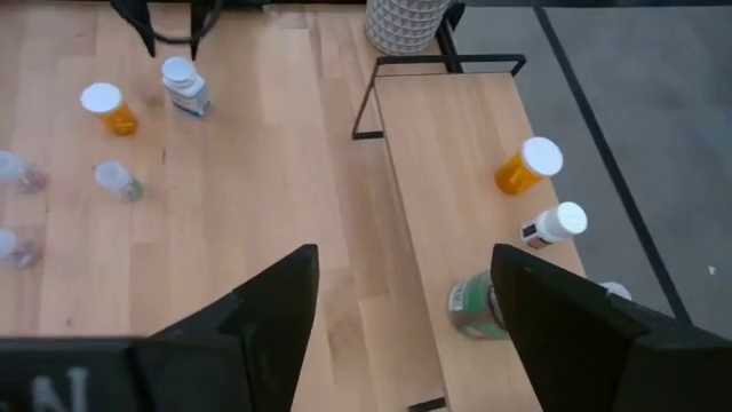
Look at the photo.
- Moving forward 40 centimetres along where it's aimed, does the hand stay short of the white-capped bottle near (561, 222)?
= No
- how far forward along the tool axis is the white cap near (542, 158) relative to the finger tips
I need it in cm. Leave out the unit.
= 29.0
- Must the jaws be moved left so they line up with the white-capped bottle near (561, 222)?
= No
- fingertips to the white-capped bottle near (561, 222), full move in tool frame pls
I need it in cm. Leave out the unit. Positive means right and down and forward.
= [17.7, 8.6, 23.8]
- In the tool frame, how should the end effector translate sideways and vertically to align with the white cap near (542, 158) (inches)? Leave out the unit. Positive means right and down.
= [6.8, 1.3]
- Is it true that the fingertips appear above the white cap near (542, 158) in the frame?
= No
